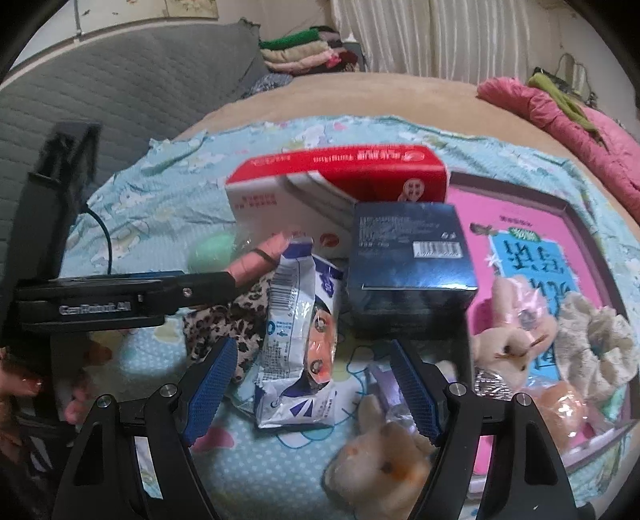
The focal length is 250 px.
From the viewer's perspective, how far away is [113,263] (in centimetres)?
26.6

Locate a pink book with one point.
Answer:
(533,241)

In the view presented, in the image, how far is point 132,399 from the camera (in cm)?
14.6

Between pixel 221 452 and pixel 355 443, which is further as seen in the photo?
pixel 221 452

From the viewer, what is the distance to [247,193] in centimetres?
18.3

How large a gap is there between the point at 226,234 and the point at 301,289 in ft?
0.355

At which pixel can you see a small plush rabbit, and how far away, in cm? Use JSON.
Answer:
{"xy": [379, 456], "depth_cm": 8.6}

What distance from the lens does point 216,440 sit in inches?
5.09

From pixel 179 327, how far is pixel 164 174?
1.356ft

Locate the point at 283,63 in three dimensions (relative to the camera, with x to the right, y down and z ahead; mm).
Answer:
(-229, -1491, 1269)

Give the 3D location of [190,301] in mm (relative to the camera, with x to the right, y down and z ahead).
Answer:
(-68, 15, 121)

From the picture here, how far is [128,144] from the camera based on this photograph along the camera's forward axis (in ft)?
1.668

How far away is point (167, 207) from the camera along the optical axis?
1.050ft

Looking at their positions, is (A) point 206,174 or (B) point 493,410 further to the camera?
(A) point 206,174

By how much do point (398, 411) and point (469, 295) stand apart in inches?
2.88

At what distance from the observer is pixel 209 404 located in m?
0.078

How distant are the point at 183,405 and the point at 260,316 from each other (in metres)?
0.084

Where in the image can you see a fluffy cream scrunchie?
(600,344)

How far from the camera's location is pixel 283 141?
437 millimetres

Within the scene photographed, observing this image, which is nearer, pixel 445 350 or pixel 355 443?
pixel 355 443
